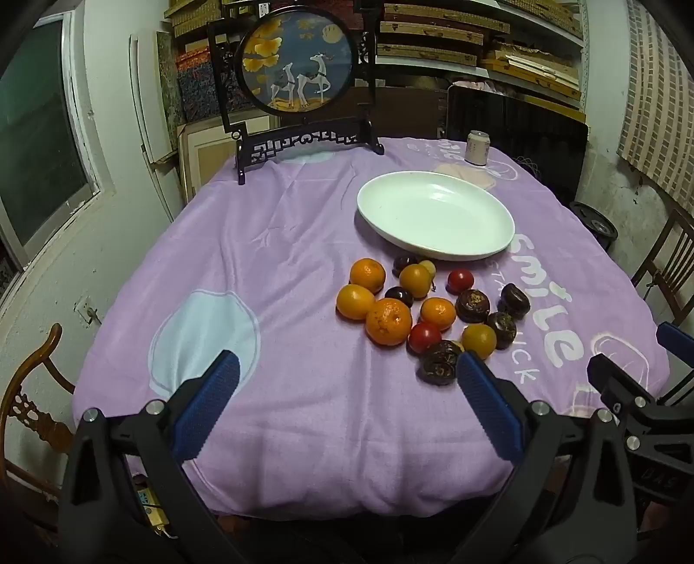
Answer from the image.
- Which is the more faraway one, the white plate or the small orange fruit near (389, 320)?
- The white plate
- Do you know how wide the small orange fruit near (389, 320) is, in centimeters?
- 4.4 cm
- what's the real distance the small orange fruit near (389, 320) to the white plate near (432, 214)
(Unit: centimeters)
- 25.0 cm
